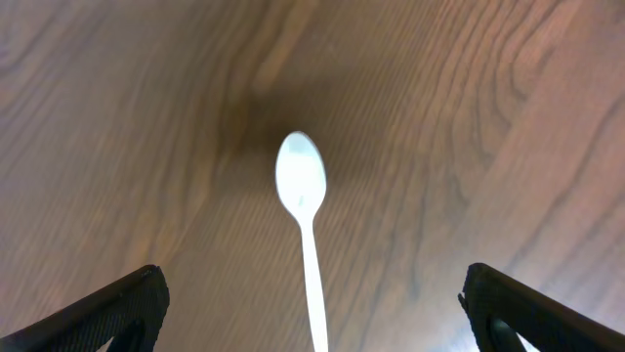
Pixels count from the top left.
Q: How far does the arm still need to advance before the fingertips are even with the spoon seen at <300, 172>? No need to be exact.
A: 6 in
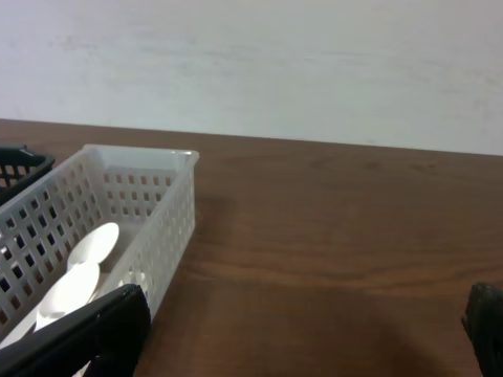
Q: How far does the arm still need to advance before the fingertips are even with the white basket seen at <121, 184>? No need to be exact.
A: 10 in
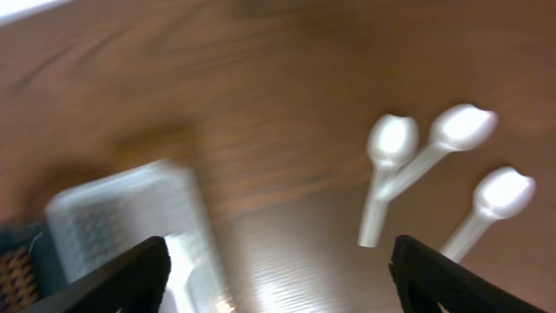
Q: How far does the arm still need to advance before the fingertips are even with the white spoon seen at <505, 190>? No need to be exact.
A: 9 in
